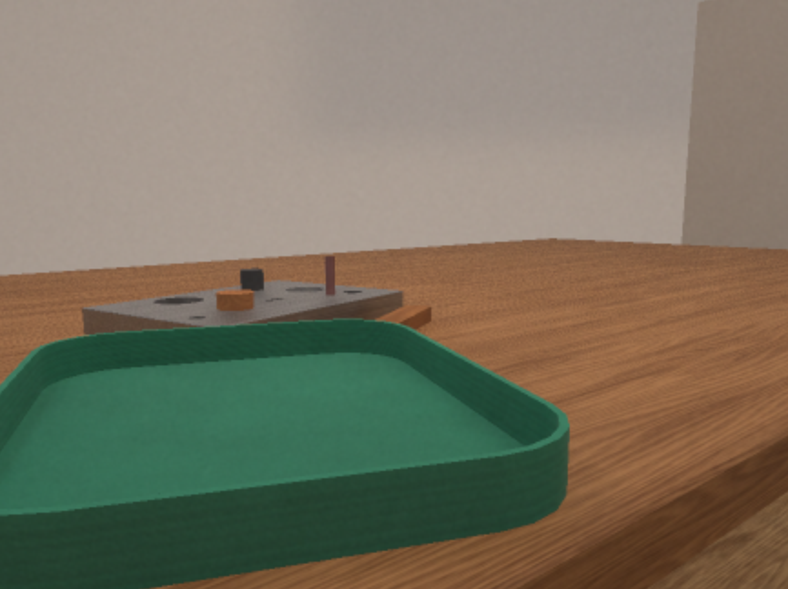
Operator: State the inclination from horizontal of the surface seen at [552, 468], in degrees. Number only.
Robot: 89
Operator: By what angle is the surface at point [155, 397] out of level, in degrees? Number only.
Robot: 0
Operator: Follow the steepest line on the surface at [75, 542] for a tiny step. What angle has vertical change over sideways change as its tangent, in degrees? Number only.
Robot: 90
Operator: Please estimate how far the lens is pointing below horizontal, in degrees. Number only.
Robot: 8
